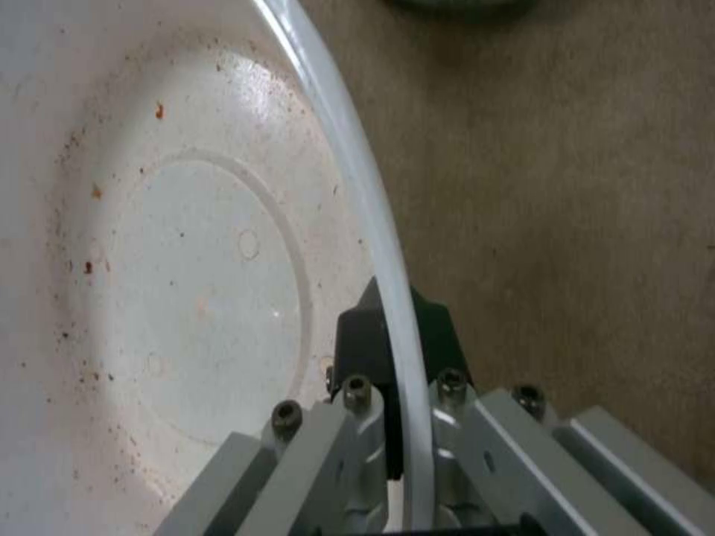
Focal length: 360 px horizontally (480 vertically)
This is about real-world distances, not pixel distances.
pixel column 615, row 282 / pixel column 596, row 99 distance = 8.9 in
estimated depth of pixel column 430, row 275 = 27.7 in
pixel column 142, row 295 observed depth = 7.1 in
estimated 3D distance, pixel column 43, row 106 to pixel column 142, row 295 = 2.9 in
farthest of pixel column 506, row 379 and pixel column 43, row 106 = Pixel column 506, row 379
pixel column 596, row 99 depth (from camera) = 22.5 in
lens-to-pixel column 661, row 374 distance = 22.8 in
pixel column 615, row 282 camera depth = 23.1 in
